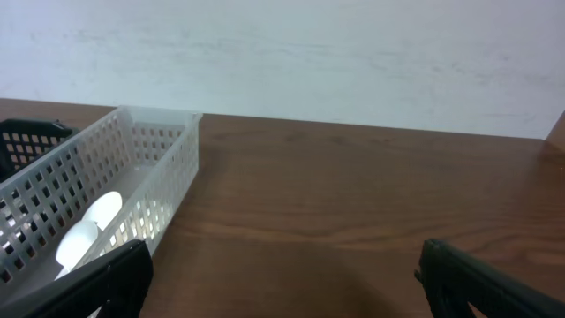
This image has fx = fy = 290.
In the approach direction, what's the distance between the fingertips and the black basket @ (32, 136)? I need it in cm.
25.7 cm
Which way is the black basket, left or right of the gripper jaws?
left
